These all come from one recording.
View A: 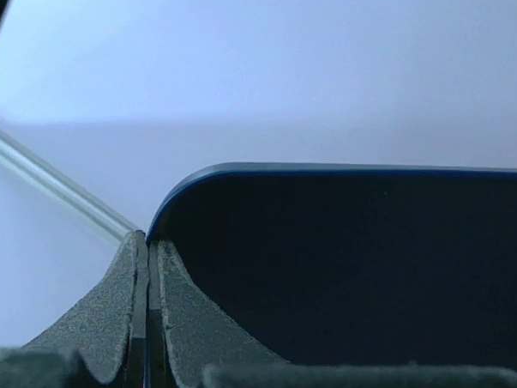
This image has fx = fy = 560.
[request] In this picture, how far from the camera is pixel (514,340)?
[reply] 17.8 centimeters
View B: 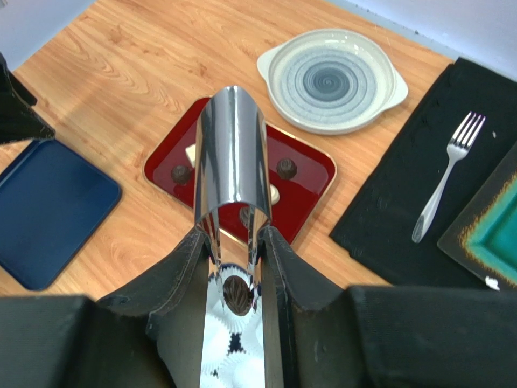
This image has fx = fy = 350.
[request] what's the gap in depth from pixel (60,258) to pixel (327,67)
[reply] 9.0 centimeters
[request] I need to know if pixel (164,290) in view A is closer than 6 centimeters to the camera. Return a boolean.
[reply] false
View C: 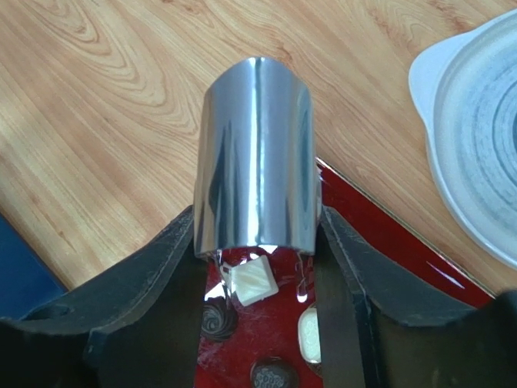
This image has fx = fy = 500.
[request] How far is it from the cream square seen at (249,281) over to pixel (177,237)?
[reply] 22.0 centimeters
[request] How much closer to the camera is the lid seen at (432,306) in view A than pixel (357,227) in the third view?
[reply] 16.8 centimeters
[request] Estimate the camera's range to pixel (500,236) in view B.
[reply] 43.8 centimeters
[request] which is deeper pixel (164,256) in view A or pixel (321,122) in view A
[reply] pixel (321,122) in view A
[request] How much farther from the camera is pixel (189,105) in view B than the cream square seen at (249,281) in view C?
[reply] 21.6 centimeters
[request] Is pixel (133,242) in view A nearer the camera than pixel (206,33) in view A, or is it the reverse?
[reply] pixel (133,242) in view A
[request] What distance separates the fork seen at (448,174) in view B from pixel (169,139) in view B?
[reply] 38.7 centimeters
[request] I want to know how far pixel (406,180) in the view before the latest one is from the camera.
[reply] 47.6 centimeters
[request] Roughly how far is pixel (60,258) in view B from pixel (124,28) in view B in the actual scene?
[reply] 42.3 centimeters
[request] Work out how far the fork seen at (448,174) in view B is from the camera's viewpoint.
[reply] 47.5 centimeters
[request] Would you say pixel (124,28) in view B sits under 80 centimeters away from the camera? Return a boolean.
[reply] true
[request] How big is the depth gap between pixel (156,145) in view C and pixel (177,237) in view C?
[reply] 26.4 centimeters
